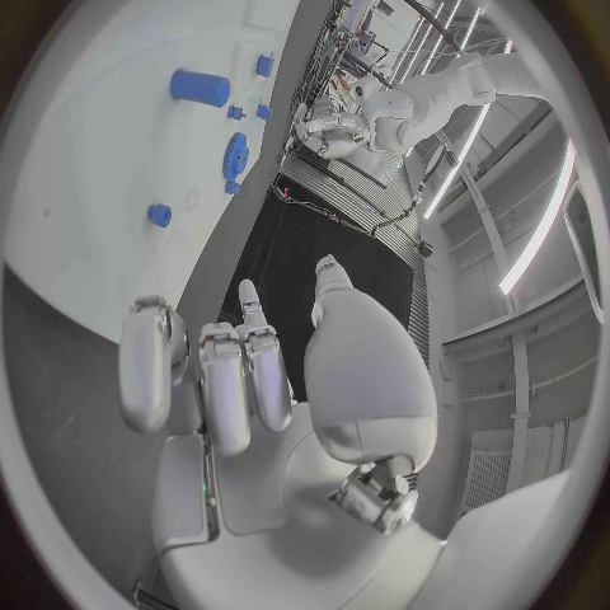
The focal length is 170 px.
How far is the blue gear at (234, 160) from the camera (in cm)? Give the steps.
Real span ≈ 5.9 cm
Opposite edges: (228, 179), (243, 134)
Apparent span = sqrt((243 - 228)^2 + (179 - 134)^2) = 47 px
Depth = focal length * real span / apparent span = 170 * 5.9 / 47 = 21.3 cm
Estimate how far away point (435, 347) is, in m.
1.547
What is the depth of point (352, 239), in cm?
113.1
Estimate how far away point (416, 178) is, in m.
2.655
